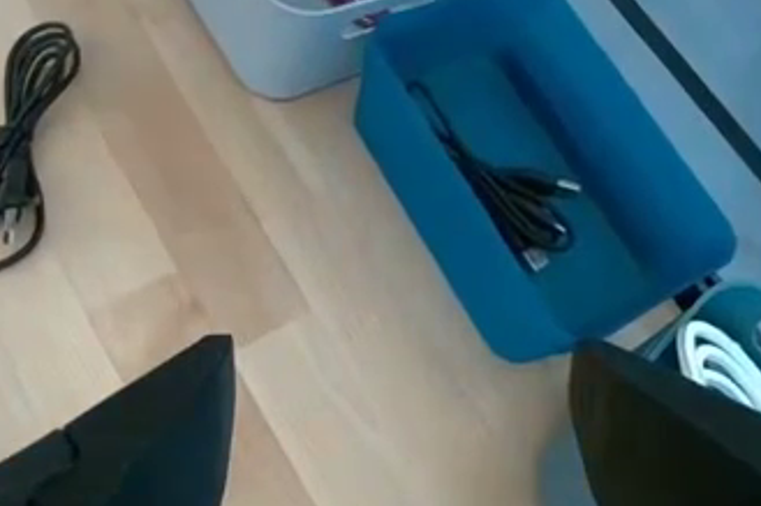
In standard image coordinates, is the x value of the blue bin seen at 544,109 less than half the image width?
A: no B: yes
A: no

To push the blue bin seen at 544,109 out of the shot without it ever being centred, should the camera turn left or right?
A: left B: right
A: left

